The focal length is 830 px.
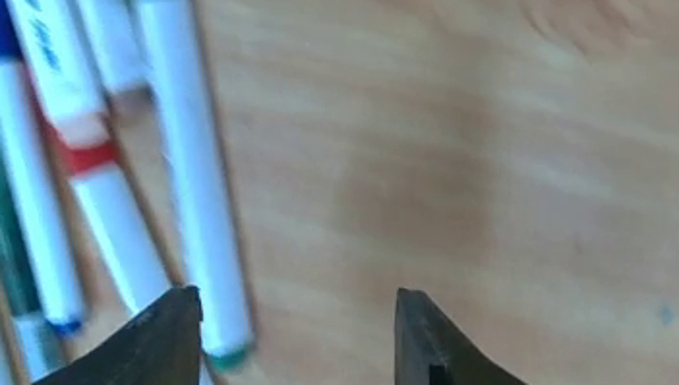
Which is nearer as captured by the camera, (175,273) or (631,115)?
(631,115)

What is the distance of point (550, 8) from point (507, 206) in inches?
1.83

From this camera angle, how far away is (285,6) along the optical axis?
0.643ft

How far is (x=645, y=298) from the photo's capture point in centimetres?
20.0

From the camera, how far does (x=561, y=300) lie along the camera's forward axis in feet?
0.66

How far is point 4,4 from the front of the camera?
196 millimetres

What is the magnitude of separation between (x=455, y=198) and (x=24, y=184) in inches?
4.18

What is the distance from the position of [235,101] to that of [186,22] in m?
0.02

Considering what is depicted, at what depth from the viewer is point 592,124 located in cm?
19.3

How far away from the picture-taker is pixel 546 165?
196mm

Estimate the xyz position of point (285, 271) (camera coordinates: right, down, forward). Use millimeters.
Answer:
(-14, 20, 210)

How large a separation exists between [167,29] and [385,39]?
51 mm

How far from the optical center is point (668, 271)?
198 mm

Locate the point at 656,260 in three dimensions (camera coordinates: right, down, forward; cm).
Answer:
(7.5, 1.6, 19.7)

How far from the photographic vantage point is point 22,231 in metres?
0.21

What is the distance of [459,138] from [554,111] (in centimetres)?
2.3

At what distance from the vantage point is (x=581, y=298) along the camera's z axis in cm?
20.2

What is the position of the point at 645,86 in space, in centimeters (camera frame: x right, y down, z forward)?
(6.9, -2.4, 18.9)

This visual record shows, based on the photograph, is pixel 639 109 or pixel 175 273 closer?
pixel 639 109

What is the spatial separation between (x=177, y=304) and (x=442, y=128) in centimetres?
8.9
